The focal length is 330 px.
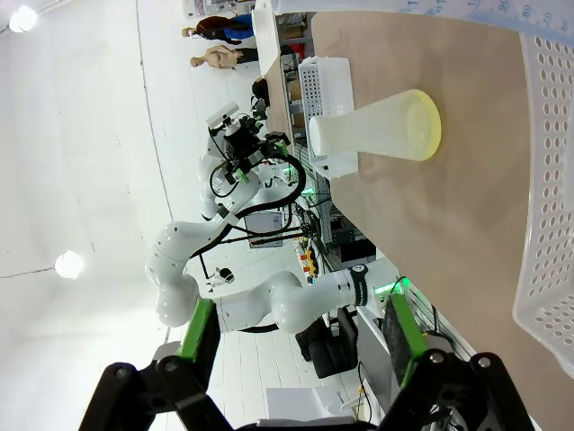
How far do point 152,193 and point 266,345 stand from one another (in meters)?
2.53

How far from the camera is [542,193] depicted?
0.18m

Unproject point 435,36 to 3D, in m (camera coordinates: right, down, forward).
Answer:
(0.194, -0.236, 0.352)

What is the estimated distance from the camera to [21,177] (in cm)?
363.2

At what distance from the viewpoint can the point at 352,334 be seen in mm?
2510

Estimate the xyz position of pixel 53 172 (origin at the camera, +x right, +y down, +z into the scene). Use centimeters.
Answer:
(-331.4, -62.7, 377.4)

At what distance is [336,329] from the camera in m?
2.85

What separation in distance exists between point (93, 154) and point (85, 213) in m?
0.87

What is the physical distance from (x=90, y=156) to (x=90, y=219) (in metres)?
0.93

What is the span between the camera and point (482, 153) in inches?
12.82

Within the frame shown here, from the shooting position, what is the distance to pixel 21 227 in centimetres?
381.6

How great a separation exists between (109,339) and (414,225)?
3933 millimetres

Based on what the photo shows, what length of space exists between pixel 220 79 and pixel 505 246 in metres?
4.22

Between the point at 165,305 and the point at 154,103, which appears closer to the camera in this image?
the point at 165,305

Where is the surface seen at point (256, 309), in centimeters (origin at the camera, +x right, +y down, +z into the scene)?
(-8.8, 27.0, 91.5)

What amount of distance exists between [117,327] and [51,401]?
1.34 metres

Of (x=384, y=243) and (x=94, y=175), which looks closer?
(x=384, y=243)

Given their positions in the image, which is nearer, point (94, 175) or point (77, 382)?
point (77, 382)

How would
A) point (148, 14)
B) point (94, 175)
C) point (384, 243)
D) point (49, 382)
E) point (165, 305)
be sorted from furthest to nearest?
point (94, 175)
point (148, 14)
point (49, 382)
point (165, 305)
point (384, 243)

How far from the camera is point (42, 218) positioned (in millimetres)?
3903

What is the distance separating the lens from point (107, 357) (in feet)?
9.98

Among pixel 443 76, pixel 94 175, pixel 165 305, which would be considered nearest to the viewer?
pixel 443 76

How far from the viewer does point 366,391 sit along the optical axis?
4.100ft
